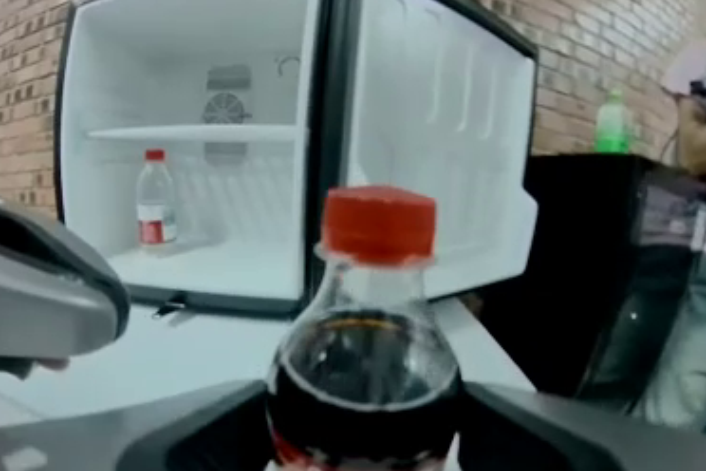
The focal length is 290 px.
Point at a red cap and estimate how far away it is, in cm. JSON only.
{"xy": [372, 226], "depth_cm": 8.1}
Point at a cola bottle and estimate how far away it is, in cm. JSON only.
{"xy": [365, 378], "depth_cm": 8.4}
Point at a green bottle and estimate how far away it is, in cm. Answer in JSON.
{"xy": [613, 124], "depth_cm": 55.7}
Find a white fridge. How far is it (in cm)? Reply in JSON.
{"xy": [279, 80], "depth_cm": 47.9}
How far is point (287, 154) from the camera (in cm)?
51.6
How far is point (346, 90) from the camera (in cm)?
26.8
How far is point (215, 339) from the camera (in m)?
0.338
